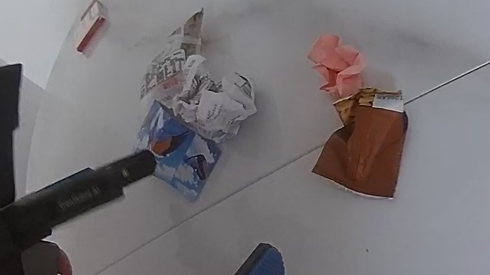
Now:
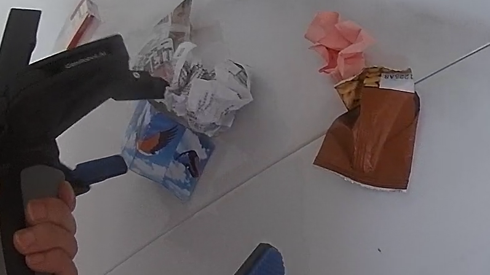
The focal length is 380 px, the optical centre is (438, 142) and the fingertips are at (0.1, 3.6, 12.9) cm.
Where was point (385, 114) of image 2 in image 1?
[377, 130]
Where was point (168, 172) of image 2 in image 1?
[177, 174]
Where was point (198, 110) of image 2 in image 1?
[207, 119]
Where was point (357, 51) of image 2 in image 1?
[354, 72]
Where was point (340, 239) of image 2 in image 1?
[334, 241]
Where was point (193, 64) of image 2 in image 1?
[202, 75]
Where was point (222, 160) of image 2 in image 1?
[227, 165]
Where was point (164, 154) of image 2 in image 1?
[174, 157]
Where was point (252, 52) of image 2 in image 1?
[257, 65]
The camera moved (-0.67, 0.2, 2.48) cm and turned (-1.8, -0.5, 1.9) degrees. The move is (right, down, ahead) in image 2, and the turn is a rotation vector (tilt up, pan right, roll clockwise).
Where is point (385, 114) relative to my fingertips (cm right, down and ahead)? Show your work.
In image 1: (377, 130)
Lens distortion: small
Without the rotation = (377, 130) rotated by (1.8, 0.5, -1.9) degrees = (380, 120)
Disparity in y = 120 - 114 = 6 px, too small to triangulate
Depth: about 19.9 cm
Right of the camera = (x - centre x) * depth / focal length = (385 - 438) * 19.9 / 380 = -2.8 cm
Down from the camera = (y - centre y) * depth / focal length = (114 - 142) * 19.9 / 380 = -1.5 cm
Offset = (right, down, depth) - fingertips = (-2.8, -1.5, 19.9) - (0.1, 3.6, 12.9) = (-2.9, -5.1, 7.0) cm
Between the fingers? no
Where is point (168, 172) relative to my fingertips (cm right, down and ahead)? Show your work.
In image 1: (177, 174)
Lens distortion: too large to triangulate
Depth: about 23.1 cm
Right of the camera: about -20.2 cm
Down from the camera: about 2.3 cm
Offset = (right, down, depth) - fingertips = (-20.2, 2.3, 23.1) - (0.1, 3.6, 12.9) = (-20.3, -1.3, 10.2) cm
Between the fingers? no
